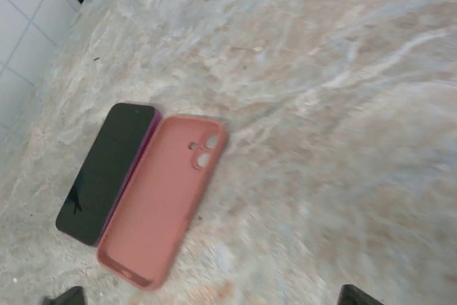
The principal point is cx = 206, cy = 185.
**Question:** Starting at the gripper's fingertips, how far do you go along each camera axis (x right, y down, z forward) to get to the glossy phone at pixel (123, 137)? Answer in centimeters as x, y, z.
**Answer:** -8.5, -8.3, 22.9

